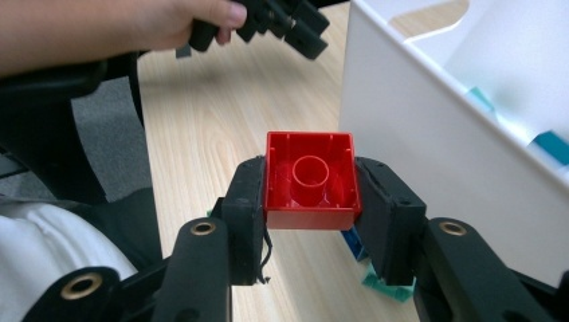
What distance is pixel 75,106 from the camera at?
1.287 m

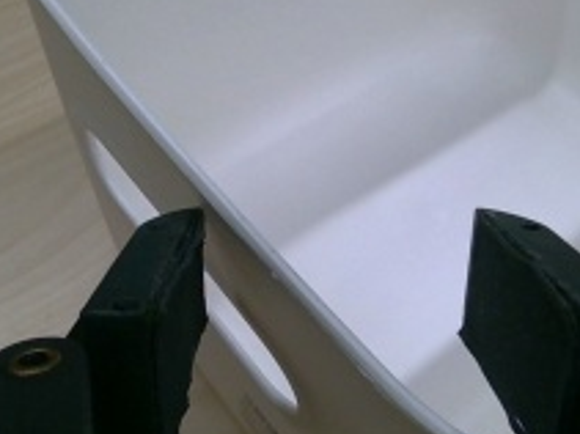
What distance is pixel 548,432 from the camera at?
0.078 m

